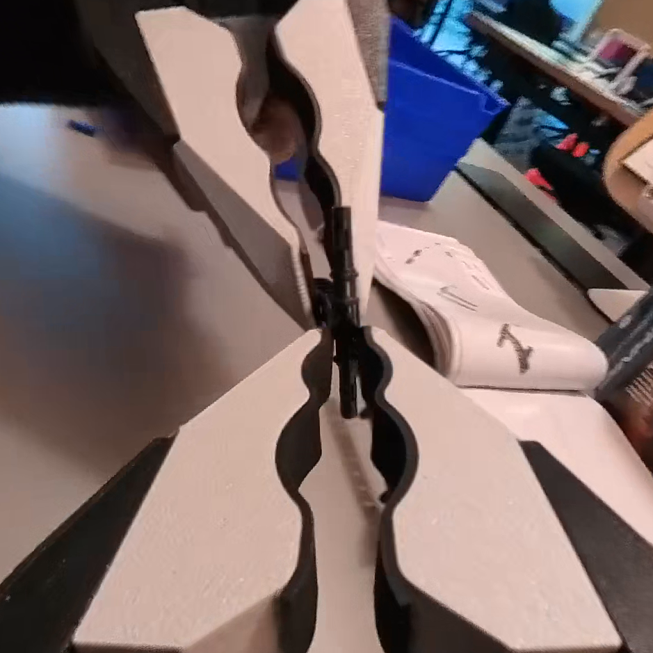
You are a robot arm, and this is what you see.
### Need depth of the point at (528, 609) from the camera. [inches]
Approximately 2.5 in.

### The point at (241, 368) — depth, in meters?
Approximately 0.259 m.

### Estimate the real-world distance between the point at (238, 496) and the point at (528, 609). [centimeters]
Approximately 4.2 cm.

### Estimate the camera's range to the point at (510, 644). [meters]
Approximately 0.060 m.

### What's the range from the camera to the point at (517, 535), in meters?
Approximately 0.073 m.

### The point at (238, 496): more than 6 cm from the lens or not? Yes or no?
Yes.

